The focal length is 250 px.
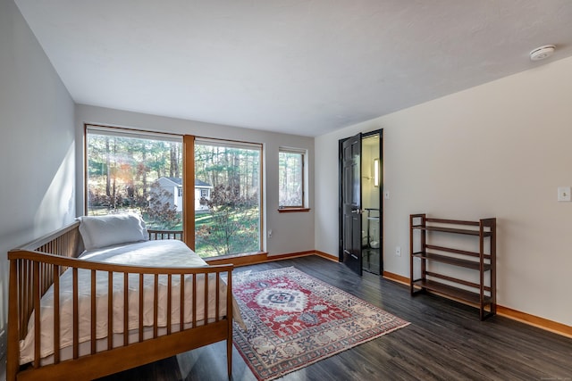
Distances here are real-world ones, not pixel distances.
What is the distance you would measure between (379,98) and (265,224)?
2.71m

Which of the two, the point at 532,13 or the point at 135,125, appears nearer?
the point at 532,13

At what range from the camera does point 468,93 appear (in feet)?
8.83

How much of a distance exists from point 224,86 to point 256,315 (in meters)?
2.35

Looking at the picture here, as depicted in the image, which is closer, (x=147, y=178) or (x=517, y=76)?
(x=517, y=76)

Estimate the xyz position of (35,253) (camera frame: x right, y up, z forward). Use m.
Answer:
(-1.23, -0.31, 1.22)

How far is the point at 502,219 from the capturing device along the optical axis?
2467mm

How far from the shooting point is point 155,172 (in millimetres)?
3574

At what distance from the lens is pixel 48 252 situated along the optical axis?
1.80 meters

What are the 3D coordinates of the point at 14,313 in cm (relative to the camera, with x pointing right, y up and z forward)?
(-127, -58, 117)

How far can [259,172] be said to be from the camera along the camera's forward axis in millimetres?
4520

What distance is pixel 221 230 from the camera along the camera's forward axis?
4125 mm

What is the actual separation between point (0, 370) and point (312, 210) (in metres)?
4.22

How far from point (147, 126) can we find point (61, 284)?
251cm

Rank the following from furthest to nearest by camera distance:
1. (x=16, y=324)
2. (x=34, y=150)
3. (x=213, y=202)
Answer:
1. (x=213, y=202)
2. (x=34, y=150)
3. (x=16, y=324)

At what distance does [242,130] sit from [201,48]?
2318 mm

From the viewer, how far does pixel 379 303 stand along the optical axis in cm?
271

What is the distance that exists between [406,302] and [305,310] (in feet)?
3.80

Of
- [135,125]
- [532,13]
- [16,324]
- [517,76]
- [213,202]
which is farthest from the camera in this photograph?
[213,202]

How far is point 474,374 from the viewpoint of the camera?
165 cm

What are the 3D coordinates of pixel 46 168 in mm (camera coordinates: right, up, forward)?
(-1979, 184, 2051)

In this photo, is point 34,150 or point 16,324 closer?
point 16,324

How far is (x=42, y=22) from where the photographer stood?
5.37 ft
